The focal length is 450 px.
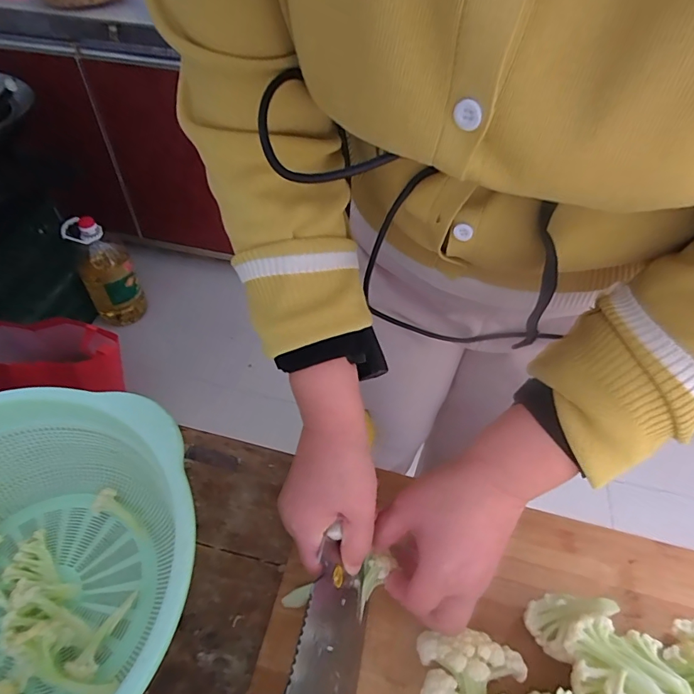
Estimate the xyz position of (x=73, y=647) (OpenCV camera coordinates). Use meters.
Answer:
(-0.223, 0.245, 0.339)

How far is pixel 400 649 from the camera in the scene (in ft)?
1.159

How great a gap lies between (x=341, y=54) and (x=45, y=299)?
139.2 centimetres

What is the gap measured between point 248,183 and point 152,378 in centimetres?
129.0

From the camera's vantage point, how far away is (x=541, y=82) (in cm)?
18.0

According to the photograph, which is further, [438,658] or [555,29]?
[438,658]

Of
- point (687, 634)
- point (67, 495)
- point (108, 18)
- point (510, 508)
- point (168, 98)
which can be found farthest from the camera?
point (168, 98)

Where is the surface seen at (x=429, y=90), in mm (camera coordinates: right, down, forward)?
(34, -107, 195)

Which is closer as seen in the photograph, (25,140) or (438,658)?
(438,658)

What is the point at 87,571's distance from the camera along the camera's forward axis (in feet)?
1.268

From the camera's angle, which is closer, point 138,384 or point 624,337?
point 624,337

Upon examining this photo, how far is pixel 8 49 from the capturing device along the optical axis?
1.302 metres

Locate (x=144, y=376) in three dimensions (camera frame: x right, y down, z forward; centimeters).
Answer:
(-66.7, 10.0, 141.4)

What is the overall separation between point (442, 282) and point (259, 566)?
1.029 feet

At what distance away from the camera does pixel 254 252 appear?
310mm

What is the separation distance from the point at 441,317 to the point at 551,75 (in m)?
0.310

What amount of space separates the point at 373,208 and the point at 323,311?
115 mm

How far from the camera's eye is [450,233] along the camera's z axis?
0.312 m

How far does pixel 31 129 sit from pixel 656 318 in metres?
1.550

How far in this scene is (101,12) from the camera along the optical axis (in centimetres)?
111.4

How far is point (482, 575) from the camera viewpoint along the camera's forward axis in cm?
31.5

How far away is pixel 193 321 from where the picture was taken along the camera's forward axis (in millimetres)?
1607

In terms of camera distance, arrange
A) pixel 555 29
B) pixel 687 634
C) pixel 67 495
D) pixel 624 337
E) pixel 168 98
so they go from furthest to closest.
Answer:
pixel 168 98 > pixel 67 495 > pixel 687 634 > pixel 624 337 > pixel 555 29
